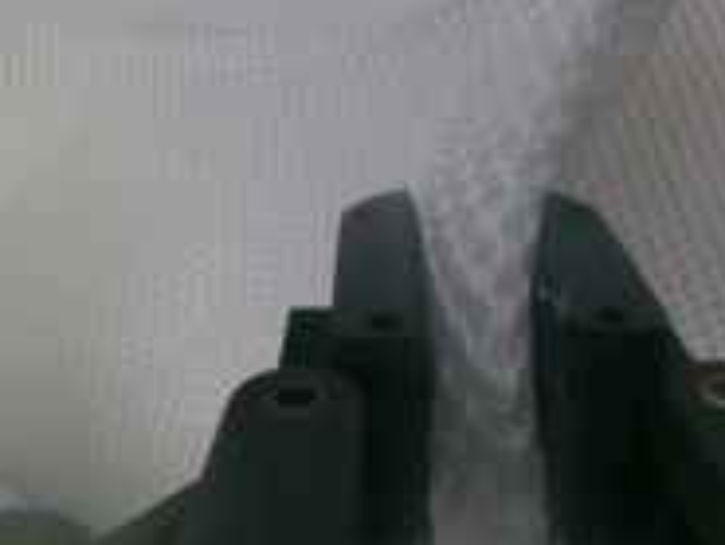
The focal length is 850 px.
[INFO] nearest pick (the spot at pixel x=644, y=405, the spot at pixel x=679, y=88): The spot at pixel x=644, y=405
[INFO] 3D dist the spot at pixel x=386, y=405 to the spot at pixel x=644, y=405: 0.9 in
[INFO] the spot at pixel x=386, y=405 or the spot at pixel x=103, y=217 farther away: The spot at pixel x=103, y=217
